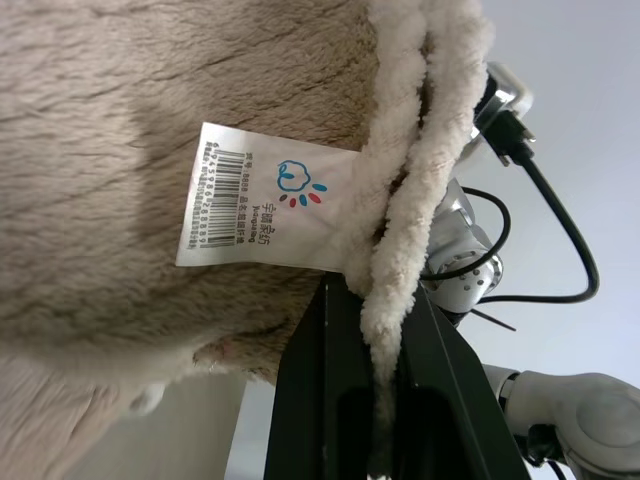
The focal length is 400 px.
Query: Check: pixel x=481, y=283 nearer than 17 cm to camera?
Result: no
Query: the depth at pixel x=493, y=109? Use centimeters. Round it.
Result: 22 cm
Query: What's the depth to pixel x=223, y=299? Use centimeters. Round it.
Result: 9 cm
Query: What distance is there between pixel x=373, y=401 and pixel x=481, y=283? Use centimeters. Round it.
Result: 29 cm
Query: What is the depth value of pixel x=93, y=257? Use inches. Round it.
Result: 3 in
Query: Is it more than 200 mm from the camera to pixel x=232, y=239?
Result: no
